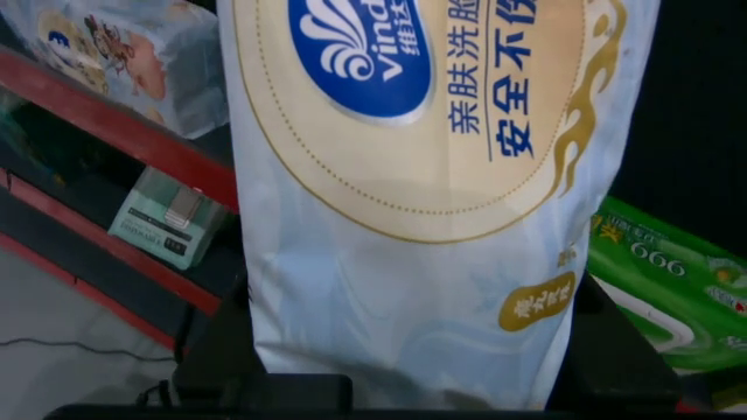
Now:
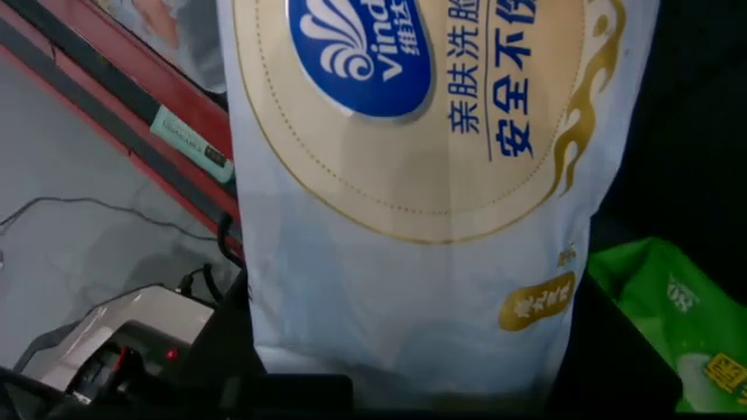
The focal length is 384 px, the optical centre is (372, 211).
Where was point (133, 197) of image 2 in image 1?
[78, 328]
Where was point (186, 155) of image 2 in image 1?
[145, 250]
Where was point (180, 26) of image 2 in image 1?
[168, 78]
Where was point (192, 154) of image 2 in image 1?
[151, 249]
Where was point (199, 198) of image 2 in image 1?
[154, 313]
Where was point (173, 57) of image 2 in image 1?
[158, 108]
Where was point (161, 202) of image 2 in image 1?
[111, 328]
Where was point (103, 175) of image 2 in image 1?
[44, 311]
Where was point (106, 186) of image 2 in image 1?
[47, 321]
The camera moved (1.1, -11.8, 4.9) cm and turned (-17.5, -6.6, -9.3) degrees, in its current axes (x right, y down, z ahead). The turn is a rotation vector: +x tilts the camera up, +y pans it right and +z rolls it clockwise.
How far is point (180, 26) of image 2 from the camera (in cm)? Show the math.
Same point in image 1: (168, 78)
Lens distortion: small
Corrected for the turn = (168, 78) rotated by (17.5, 6.6, 9.3) degrees = (227, -96)
Disparity in y = -96 − 26 = -122 px
Pixels from centre = -96 − 211 = -307 px
Depth = (focal length × move down − pixels from centre × move ahead) / disparity = (384 × (-11.8) − (-307) × 4.9) / (-122) = (-4531.2 − (-1504.3)) / (-122) = -3026.9 / (-122) = 24.8 cm
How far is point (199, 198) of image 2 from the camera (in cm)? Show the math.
Same point in image 1: (154, 313)
Lens distortion: small
Corrected for the turn = (154, 313) rotated by (17.5, 6.6, 9.3) degrees = (209, 161)
Disparity in y = 161 − 198 = -37 px
Pixels from centre = 161 − 211 = -50 px
Depth = (focal length × move down − pixels from centre × move ahead) / disparity = (384 × (-11.8) − (-50) × 4.9) / (-37) = (-4531.2 − (-245)) / (-37) = -4286.2 / (-37) = 115.8 cm
